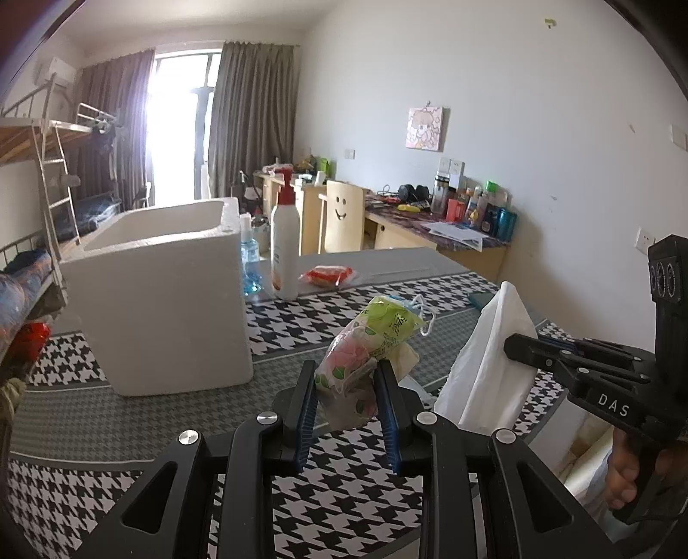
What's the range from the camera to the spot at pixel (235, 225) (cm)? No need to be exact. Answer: 20 cm
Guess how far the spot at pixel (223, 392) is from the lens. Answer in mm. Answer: 240 mm
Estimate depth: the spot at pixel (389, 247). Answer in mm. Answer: 1051 mm
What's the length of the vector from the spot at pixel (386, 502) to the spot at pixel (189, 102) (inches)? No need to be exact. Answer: 164 in
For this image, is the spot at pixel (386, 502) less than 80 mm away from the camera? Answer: No
